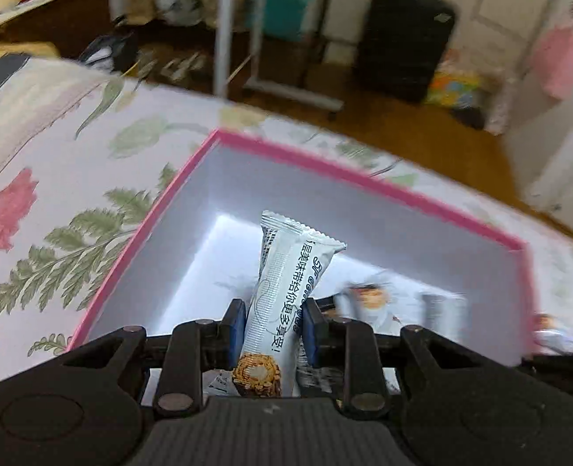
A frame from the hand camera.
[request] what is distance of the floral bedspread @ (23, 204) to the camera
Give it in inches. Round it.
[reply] 12 in
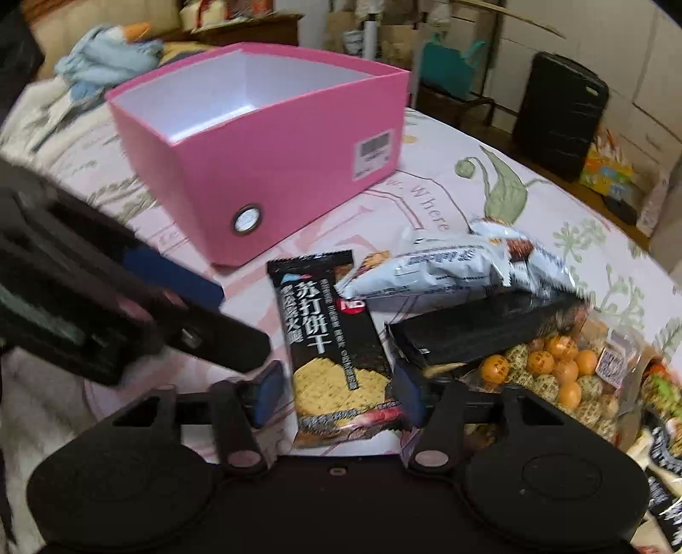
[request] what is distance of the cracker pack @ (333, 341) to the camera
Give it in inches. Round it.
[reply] 7 in
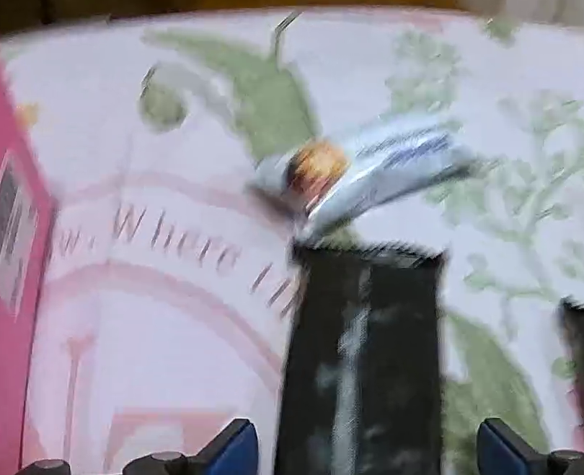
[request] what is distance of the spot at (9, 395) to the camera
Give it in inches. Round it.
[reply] 6 in
